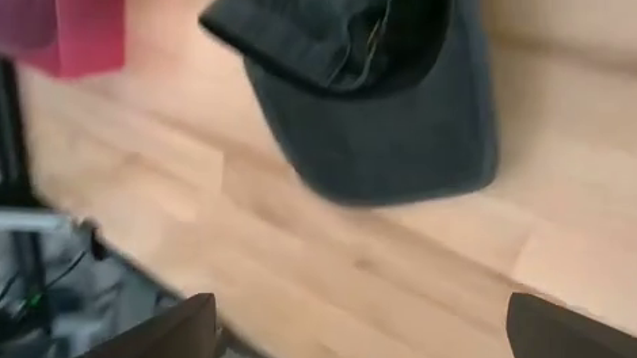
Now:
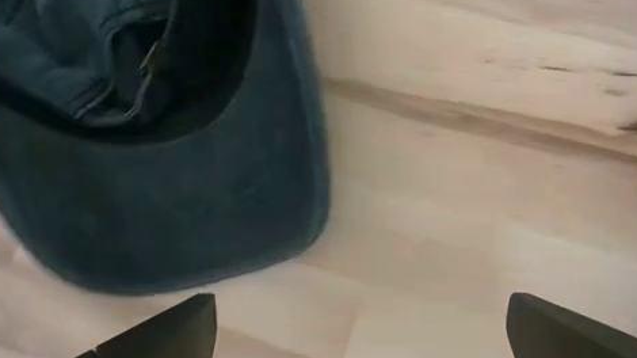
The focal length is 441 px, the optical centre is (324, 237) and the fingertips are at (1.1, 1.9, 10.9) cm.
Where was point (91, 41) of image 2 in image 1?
[334, 23]
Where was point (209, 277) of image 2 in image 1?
[412, 200]
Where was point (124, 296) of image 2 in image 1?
[356, 208]
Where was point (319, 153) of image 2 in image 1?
[486, 113]
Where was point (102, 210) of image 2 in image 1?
[342, 150]
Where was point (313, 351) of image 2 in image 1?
[490, 263]
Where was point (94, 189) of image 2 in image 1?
[337, 134]
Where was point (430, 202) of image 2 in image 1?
[613, 151]
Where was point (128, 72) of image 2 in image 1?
[358, 46]
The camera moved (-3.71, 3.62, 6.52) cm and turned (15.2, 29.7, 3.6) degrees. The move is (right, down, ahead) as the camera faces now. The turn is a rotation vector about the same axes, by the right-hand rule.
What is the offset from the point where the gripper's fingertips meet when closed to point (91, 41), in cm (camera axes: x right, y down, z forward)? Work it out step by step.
Same point in image 1: (334, 23)
Lens distortion: small
With the camera's turn undone = (334, 23) rotated by (-15.2, -29.7, -3.6) degrees = (84, 145)
Shift in y = 145 − 41 = 104 px
Pixels from centre = 145 − 237 = -92 px
Depth = (focal length × move down − pixels from centre × move ahead) / shift = (441 × 3.62 − (-92) × 6.52) / 104 = (1596.42 − (-599.84)) / 104 = 2196.26 / 104 = 21.1 cm
Right of the camera = (x − centre x) × depth / focal length = (91 − 324) × 21.1 / 441 = -11.1 cm
Down from the camera = (y − centre y) × depth / focal length = (41 − 237) × 21.1 / 441 = -9.4 cm
Offset = (right, down, depth) − fingertips = (-11.1, -9.4, 21.1) − (1.1, 1.9, 10.9) = (-12.2, -11.3, 10.2) cm
Between the fingers? no
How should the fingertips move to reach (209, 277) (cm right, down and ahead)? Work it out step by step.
Same point in image 1: (412, 200)
Lens distortion: small
With the camera's turn undone = (412, 200) rotated by (-15.2, -29.7, -3.6) degrees = (177, 323)
Shift in y = 323 − 277 = 46 px
Pixels from centre = 323 − 237 = 86 px
Depth = (focal length × move down − pixels from centre × move ahead) / shift = (441 × 3.62 − 86 × 6.52) / 46 = (1596.42 − 560.72) / 46 = 1035.7 / 46 = 22.5 cm
Right of the camera = (x − centre x) × depth / focal length = (209 − 324) × 22.5 / 441 = -5.9 cm
Down from the camera = (y − centre y) × depth / focal length = (277 − 237) × 22.5 / 441 = 2.0 cm
Offset = (right, down, depth) − fingertips = (-5.9, 2.0, 22.5) − (1.1, 1.9, 10.9) = (-7.0, 0.1, 11.6) cm
Between the fingers? no
